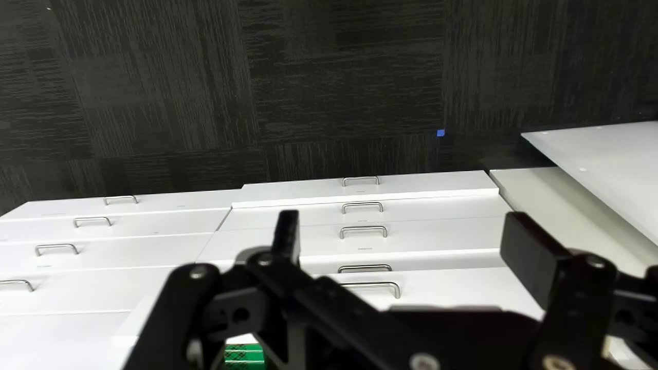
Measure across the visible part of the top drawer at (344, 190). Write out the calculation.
Real span ≈ 77.0 cm
Edge pixels: (236, 196), (492, 182)
Span in the image = √((492 - 236)² + (196 - 182)²) = 256 px
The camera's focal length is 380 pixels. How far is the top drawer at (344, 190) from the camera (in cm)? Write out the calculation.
Distance = focal length · real span / span in the image = 380 · 77.0 / 256 = 114.3 cm
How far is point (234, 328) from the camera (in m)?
0.115
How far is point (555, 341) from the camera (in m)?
0.075
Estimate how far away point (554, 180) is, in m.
1.089
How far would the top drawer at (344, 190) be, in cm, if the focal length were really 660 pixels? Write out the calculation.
Distance = focal length · real span / span in the image = 660 · 77.0 / 256 = 198.5 cm
